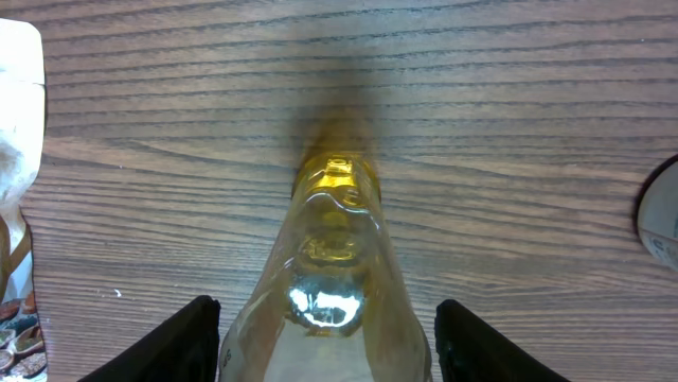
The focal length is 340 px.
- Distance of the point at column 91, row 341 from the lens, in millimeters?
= 220
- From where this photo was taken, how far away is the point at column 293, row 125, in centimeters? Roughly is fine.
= 17
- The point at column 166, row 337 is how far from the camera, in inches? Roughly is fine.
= 3
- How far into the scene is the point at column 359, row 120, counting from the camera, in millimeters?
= 172
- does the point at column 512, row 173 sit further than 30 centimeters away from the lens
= no
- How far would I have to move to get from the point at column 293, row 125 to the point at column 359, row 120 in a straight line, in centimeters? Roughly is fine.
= 3
